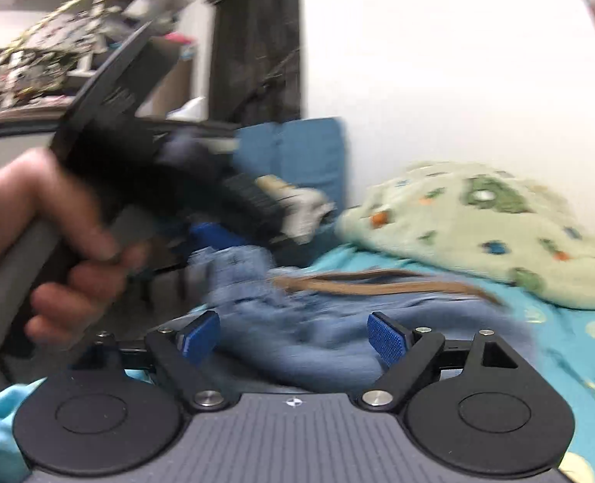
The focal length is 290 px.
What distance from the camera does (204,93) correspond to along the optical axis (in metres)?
1.809

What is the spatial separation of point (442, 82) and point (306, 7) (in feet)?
2.944

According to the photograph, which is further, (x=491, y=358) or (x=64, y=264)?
(x=64, y=264)

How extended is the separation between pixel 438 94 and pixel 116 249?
1.310 meters

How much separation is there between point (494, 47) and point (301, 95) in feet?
3.328

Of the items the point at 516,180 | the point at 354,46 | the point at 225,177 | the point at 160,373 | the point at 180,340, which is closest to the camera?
the point at 160,373

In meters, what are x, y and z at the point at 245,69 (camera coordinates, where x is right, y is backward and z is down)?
(-0.344, -1.632, -1.141)

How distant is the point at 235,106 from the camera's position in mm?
1710

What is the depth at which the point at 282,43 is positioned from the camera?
1468mm

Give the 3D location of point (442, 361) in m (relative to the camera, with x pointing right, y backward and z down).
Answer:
(0.048, -0.080, 0.039)

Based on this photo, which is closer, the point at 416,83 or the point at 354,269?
the point at 354,269

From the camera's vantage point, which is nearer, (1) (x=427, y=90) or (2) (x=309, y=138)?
(1) (x=427, y=90)

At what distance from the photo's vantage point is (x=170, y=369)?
0.065 meters

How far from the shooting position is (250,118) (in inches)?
65.73

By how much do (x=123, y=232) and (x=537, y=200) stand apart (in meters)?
0.849

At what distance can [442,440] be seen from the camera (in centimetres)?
4.0

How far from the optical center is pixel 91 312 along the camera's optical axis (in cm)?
11.4

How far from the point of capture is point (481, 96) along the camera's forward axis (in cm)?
92.2

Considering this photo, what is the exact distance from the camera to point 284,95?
152.1 cm

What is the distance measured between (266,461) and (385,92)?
4.521 feet

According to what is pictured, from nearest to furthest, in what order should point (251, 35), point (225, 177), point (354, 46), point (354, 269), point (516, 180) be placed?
point (225, 177), point (354, 269), point (516, 180), point (354, 46), point (251, 35)

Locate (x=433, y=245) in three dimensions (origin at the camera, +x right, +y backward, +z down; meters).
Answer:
(0.283, -0.554, 0.008)

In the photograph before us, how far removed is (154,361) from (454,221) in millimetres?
634
